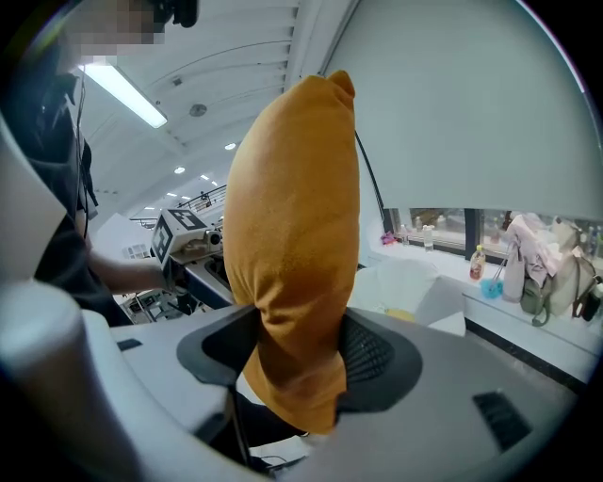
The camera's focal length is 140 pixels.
Point (291, 168) — depth? I need it in mm.
Answer:
~63 mm
Is point (264, 188) in front of point (408, 243), as seen from the camera? (yes/no)
Answer:
Yes
What's the as-the-crow-flies distance from point (264, 188) to point (390, 305)? I need it in mm.
Answer:
~1202 mm
Depth of point (390, 305) from the viewer? I need it in mm.
Answer:
~898 mm
